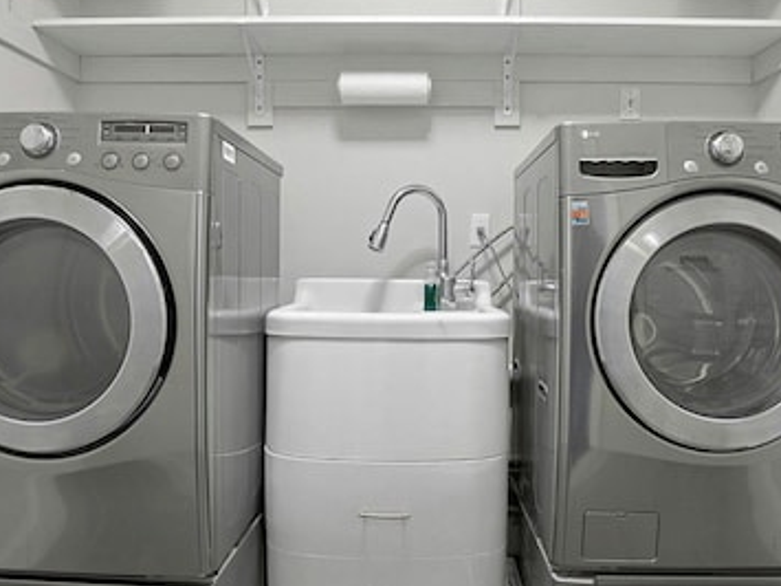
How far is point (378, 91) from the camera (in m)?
1.979
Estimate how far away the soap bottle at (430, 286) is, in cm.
195.4
